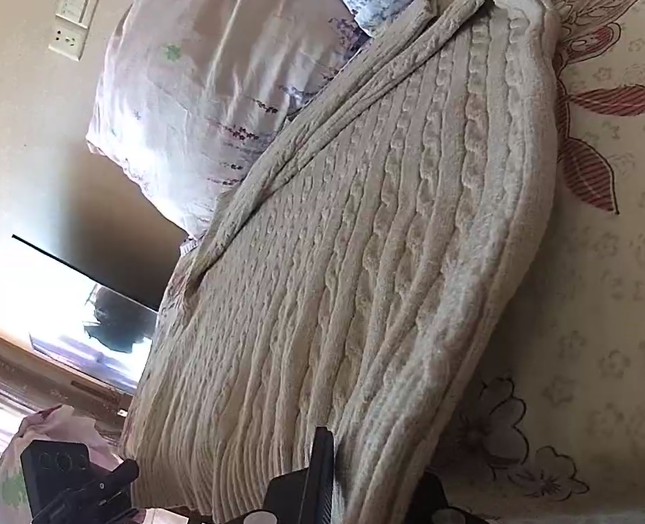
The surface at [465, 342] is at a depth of 9.1 cm.
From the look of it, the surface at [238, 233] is 45.4 cm from the camera.
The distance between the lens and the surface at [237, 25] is 46.5 cm.
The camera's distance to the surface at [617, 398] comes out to 7.0 cm.
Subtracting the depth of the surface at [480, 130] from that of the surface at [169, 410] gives 21.2 cm.
